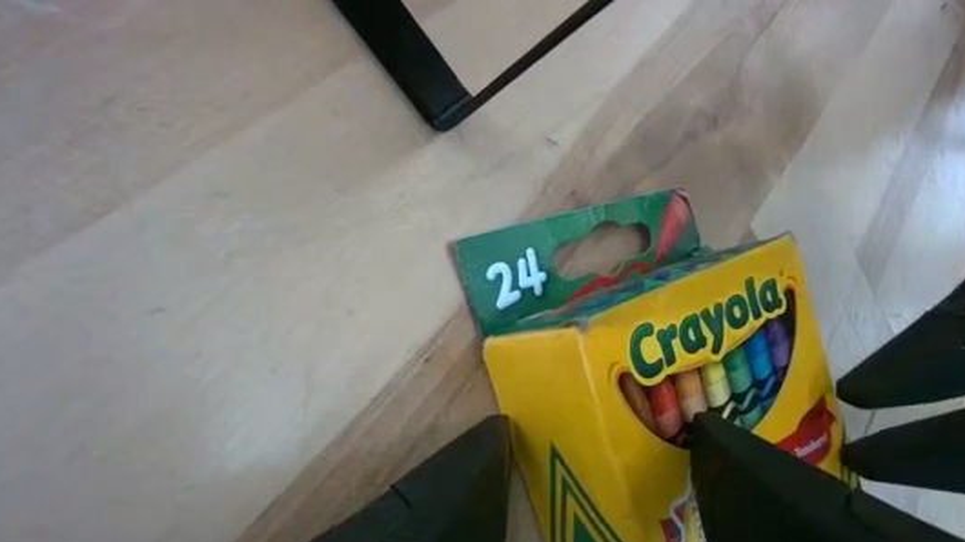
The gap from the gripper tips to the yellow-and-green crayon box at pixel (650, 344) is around 2.1 cm.
